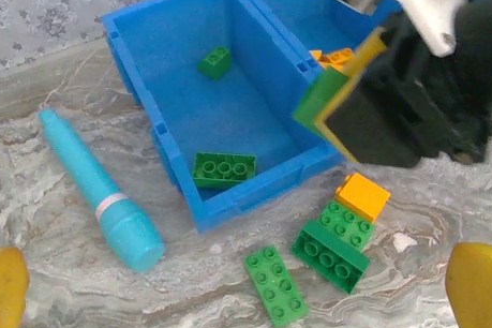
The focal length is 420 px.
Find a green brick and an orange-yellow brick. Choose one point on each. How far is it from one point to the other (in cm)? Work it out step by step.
Green brick: pixel (285, 306), depth ≈ 35.6 cm
Orange-yellow brick: pixel (359, 195), depth ≈ 39.9 cm
Gap in the image plane ≈ 11.4 cm
Depth gap = 39.9 - 35.6 = 4.3 cm
Distance = √(gap in the image plane² + depth gap²) = √(11.4² + 4.3²) = 12.2 cm
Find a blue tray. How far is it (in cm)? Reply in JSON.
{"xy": [257, 9], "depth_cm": 44.7}
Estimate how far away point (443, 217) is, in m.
0.413
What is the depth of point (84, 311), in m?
0.381
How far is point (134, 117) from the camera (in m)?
0.512
